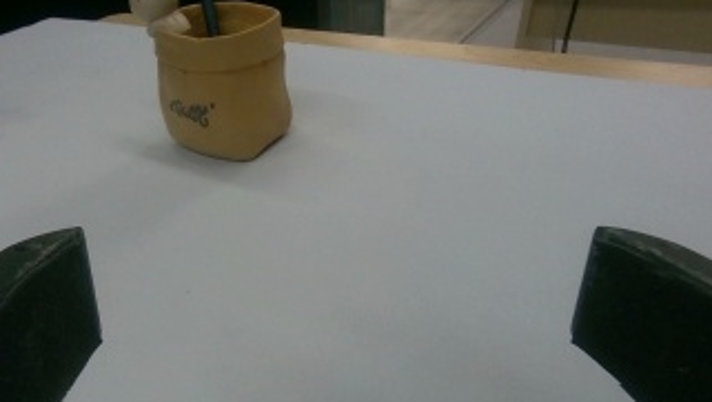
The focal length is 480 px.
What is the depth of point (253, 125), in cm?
29.4
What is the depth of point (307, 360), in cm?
18.6
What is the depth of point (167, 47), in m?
0.275
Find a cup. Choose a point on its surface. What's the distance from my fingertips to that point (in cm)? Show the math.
Where the fingertips would meet: pixel (339, 283), depth ≈ 11.2 cm
Cup: pixel (222, 83), depth ≈ 27.3 cm
Forward = object depth - fingertip depth = 27.3 - 11.2 = 16.1 cm
Right of the fingertips ≈ -5.3 cm
Down from the fingertips ≈ -10.4 cm
Total distance = sqrt(forward^2 + right^2 + down^2) = sqrt(16.1^2 + (-5.3)^2 + (-10.4)^2) = 19.9 cm
